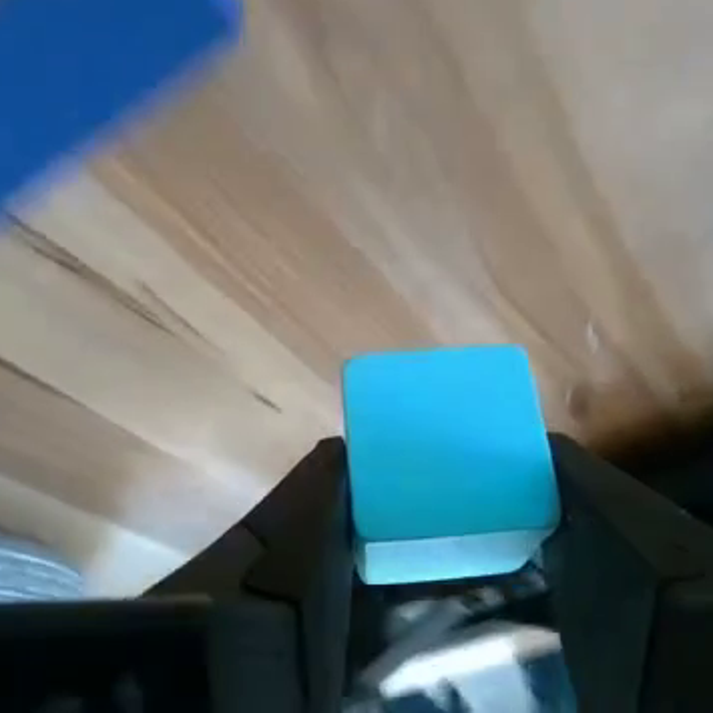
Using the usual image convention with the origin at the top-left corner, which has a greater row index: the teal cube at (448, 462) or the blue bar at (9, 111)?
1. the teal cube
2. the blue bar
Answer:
1. the teal cube
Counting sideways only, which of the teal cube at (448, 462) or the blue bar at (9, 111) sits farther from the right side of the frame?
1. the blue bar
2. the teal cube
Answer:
1. the blue bar
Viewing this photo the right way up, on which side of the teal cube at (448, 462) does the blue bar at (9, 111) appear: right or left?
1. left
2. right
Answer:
1. left
